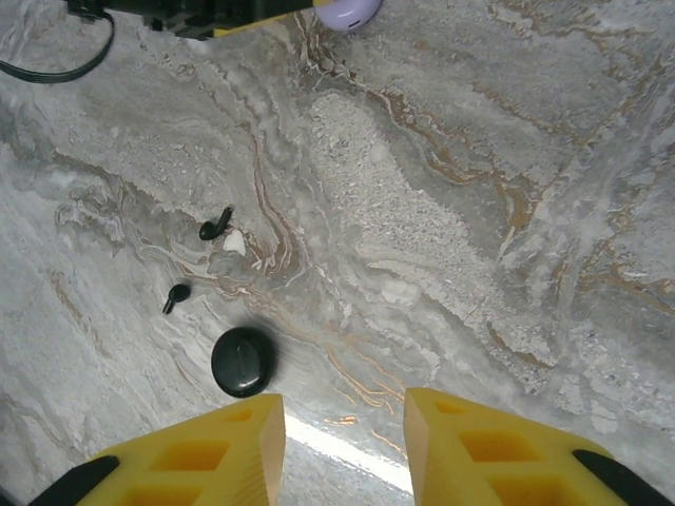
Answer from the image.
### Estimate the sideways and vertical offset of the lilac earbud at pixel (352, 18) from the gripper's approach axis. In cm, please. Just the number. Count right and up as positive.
0.7, 9.4

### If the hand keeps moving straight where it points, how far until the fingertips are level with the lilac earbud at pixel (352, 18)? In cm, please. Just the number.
24.6

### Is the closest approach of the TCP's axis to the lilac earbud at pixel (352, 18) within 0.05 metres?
No

